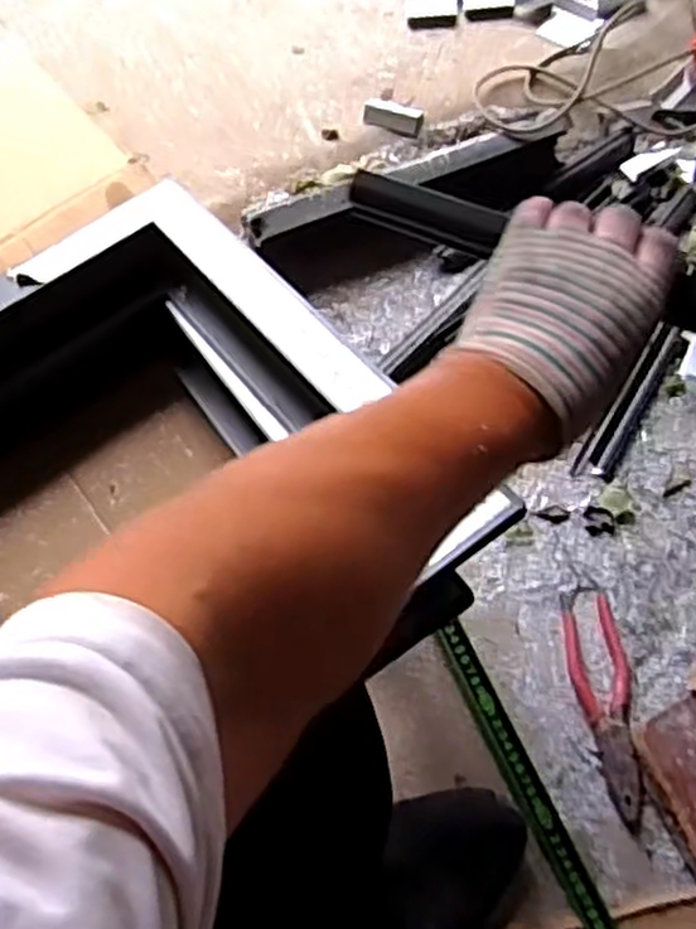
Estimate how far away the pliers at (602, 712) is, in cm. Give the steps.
Edges: (566, 595), (640, 832)
Physical size across the view ≈ 21.5 cm
Size in pixels = √((640 − 566)² + (832 − 595)²) = 248 px
Focal length ≈ 910 px
Distance from the camera = focal length × physical size ÷ size in pixels = 910 × 21.5 ÷ 248 = 78.9 cm
